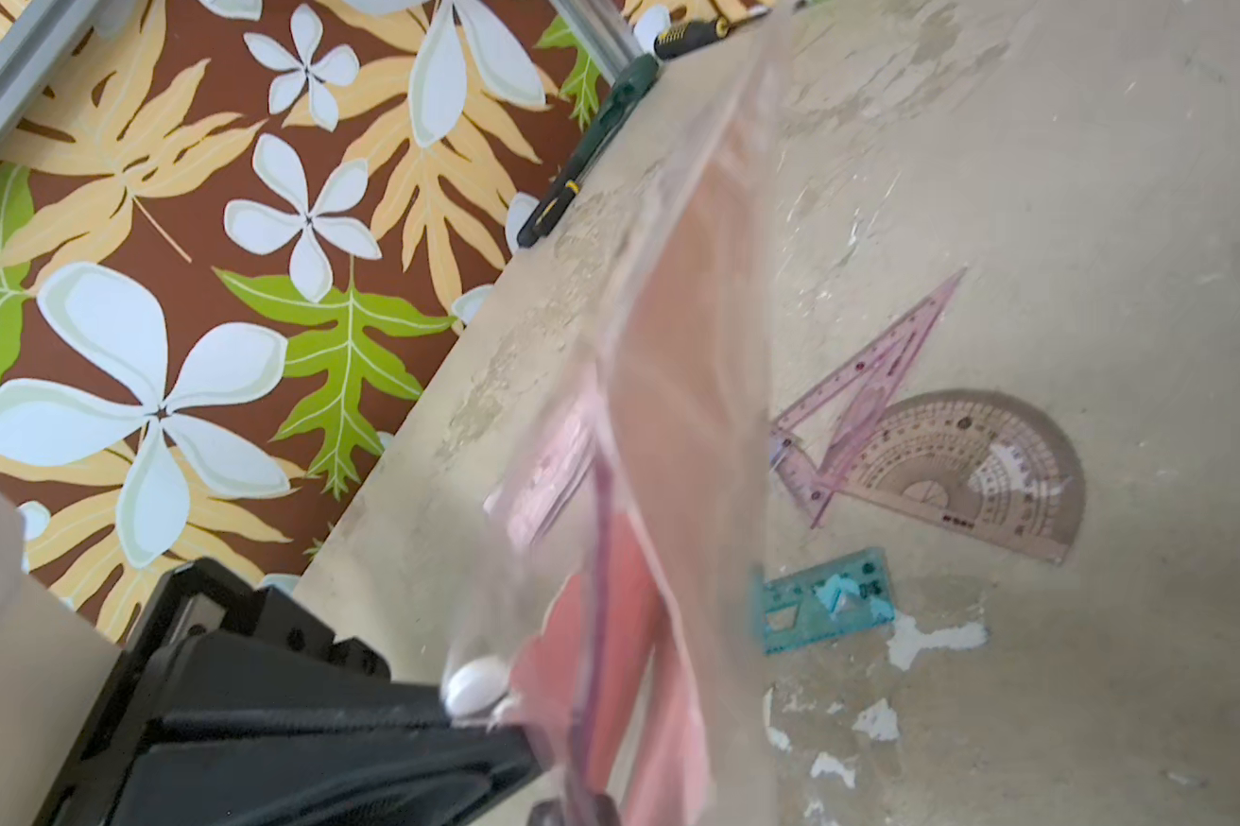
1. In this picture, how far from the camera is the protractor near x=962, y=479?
24.7 centimeters
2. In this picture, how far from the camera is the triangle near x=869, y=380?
29.7 centimeters
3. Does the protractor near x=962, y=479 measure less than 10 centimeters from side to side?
Yes
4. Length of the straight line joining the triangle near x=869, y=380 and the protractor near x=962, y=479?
6.7 centimeters
